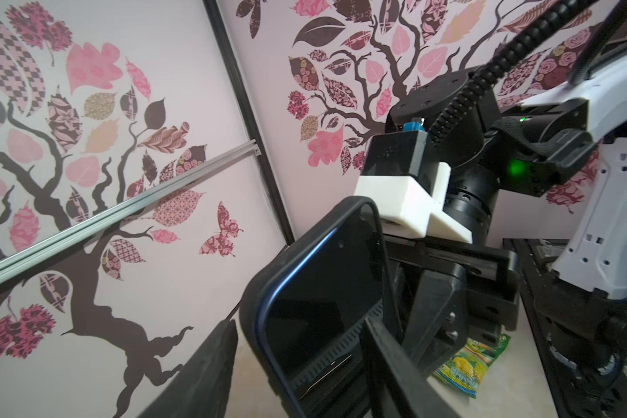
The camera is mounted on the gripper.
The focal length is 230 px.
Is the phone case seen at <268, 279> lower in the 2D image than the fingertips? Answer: No
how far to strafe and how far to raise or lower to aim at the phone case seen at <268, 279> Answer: Left 0.008 metres / up 0.031 metres
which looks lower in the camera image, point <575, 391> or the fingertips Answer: Point <575, 391>
